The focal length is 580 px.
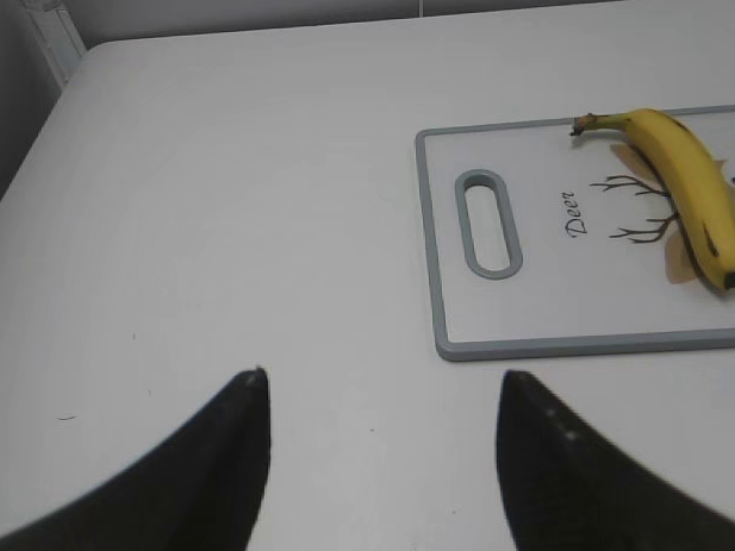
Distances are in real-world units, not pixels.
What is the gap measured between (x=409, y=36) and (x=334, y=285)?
0.339 metres

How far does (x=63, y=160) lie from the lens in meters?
0.555

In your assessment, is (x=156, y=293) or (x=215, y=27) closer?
(x=156, y=293)

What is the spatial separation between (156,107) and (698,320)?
518 mm

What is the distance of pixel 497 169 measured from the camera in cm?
48.3

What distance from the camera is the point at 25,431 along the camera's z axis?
15.13 inches

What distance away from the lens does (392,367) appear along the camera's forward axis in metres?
0.385

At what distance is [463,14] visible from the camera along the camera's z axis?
0.646 metres

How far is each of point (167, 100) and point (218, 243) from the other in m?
0.219

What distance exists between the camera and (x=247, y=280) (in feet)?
1.451

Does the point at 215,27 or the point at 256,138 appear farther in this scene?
the point at 215,27

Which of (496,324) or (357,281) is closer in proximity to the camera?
(496,324)

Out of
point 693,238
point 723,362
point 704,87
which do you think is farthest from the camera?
point 704,87

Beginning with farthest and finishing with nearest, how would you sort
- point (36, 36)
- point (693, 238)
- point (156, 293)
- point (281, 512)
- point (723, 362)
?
1. point (36, 36)
2. point (156, 293)
3. point (693, 238)
4. point (723, 362)
5. point (281, 512)

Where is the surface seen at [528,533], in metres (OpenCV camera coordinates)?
(0.027, 0.044, 0.101)

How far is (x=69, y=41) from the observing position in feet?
2.172

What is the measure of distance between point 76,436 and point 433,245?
27.2 cm

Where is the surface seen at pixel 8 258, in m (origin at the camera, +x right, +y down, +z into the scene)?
(-0.292, -0.014, 0.482)

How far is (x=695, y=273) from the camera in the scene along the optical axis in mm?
401

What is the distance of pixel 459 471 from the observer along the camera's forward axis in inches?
13.39

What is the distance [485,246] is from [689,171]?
0.498 feet

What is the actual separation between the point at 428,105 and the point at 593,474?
509 millimetres

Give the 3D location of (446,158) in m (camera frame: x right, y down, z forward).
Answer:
(0.067, -0.100, 0.497)
